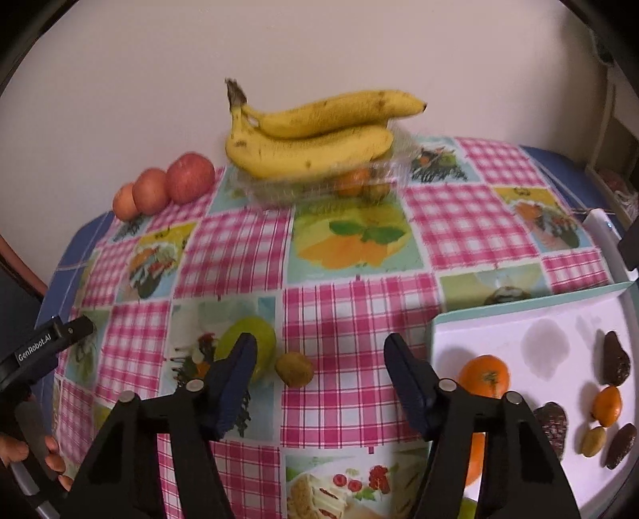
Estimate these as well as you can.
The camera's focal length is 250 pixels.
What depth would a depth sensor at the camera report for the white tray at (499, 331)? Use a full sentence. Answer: The white tray at (499, 331) lies at roughly 14.1cm from the camera.
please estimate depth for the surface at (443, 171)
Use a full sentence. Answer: From the viewpoint of this photo, the surface at (443, 171) is 25.5cm away.
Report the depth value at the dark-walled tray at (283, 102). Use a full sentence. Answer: I don't see a dark-walled tray.
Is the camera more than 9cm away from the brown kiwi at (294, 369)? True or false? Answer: true
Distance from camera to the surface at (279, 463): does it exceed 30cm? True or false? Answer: false
